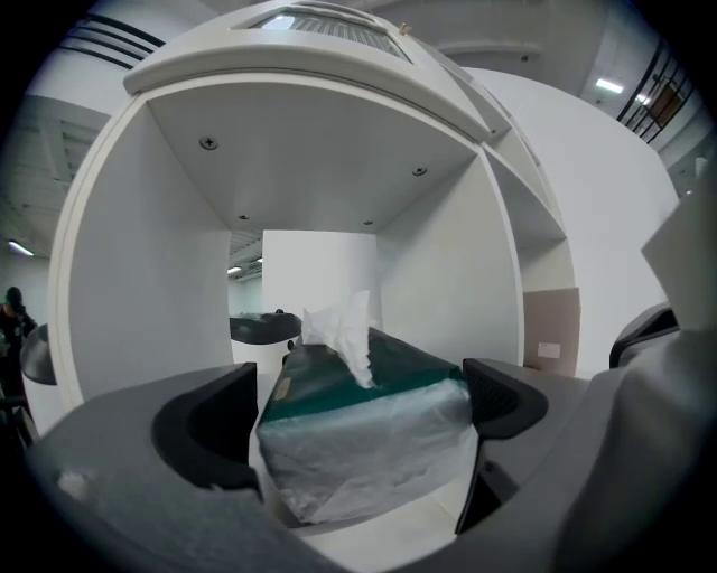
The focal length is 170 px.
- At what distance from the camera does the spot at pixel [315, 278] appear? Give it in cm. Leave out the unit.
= 104.7
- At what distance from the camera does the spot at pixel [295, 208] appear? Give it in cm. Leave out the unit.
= 19.7
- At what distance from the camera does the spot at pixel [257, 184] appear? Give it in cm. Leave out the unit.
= 13.8
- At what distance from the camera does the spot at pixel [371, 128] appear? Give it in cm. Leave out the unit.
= 9.6
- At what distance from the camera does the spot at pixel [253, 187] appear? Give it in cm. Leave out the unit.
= 14.1
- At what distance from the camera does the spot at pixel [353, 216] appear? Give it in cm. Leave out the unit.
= 23.8
